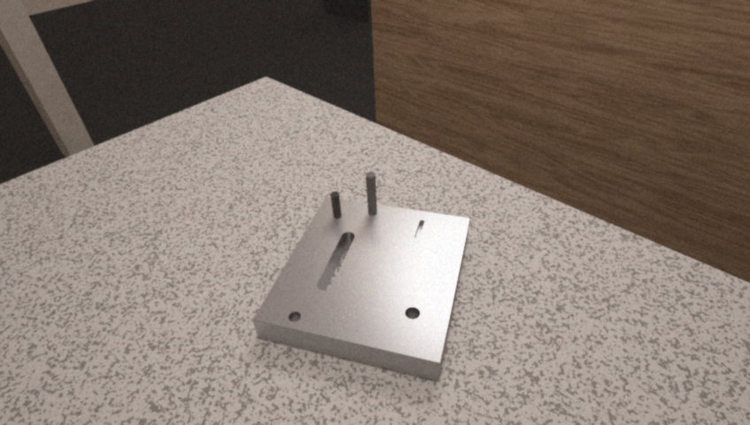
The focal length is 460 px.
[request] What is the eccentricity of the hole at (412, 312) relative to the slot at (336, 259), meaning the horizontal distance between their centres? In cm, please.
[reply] 9.1 cm
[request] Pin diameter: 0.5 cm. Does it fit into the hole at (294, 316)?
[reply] yes
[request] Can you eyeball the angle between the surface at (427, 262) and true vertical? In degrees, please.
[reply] 90 deg
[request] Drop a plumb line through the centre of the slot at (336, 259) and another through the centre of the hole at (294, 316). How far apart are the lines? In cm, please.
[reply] 7.1 cm
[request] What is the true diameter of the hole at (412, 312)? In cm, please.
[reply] 1.3 cm
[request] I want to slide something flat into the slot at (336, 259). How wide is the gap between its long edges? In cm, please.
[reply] 1.3 cm
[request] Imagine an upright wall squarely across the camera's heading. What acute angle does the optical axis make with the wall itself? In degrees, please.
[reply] 50 deg
